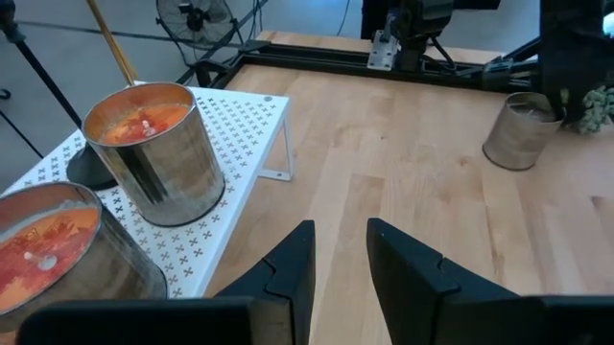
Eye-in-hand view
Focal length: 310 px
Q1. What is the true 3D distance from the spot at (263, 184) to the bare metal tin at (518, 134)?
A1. about 0.371 meters

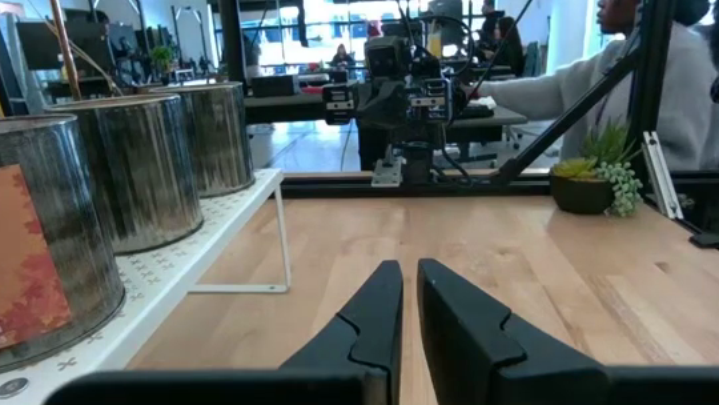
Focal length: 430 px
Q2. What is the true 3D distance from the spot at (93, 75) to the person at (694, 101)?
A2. about 4.280 meters

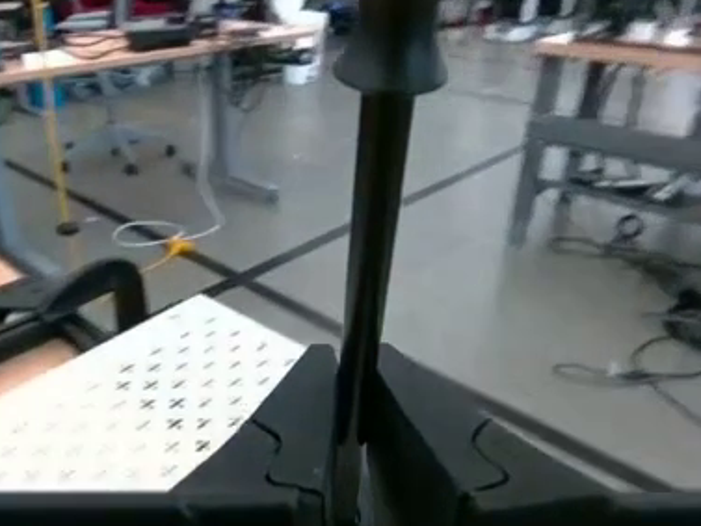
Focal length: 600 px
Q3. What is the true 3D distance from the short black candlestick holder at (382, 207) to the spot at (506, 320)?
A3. about 2.092 meters

